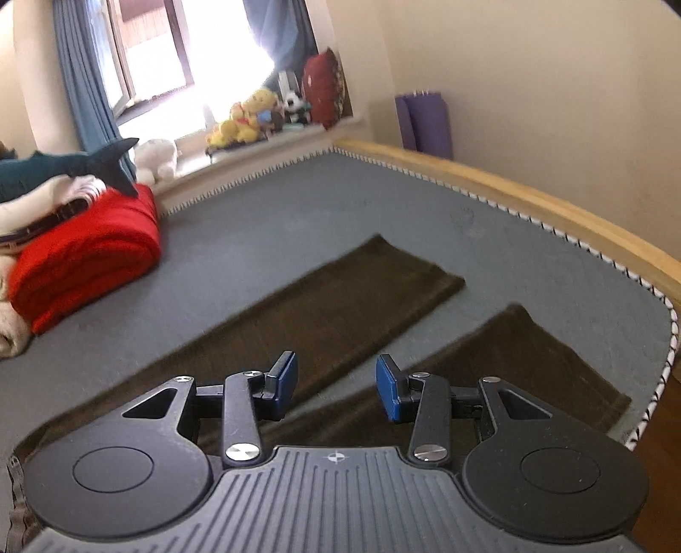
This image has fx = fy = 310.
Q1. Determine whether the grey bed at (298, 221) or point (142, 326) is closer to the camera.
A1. Point (142, 326)

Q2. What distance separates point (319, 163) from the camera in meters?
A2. Approx. 1.346 metres

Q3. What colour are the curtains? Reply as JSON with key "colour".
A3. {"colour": "blue"}

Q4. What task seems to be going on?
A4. Folding a pair of pants

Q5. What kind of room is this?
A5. It looks like a bedroom with a window.

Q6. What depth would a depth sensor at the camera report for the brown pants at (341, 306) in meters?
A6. Approx. 0.541 metres

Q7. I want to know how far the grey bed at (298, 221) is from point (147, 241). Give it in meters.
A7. Approx. 0.463 metres

